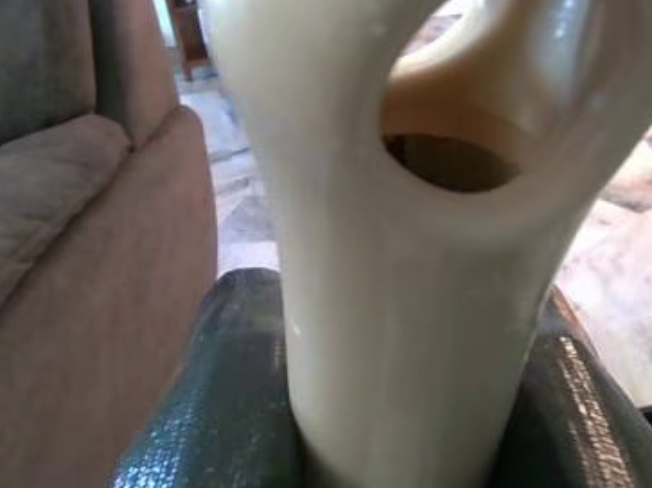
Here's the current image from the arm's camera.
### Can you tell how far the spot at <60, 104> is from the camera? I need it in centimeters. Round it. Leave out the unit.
95

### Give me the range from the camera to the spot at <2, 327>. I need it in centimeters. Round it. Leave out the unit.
78

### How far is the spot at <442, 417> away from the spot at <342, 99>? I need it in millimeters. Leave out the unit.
28

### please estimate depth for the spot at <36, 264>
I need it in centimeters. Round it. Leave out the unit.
84

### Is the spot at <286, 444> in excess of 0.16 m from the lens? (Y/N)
N.

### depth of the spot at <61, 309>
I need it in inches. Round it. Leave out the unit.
34

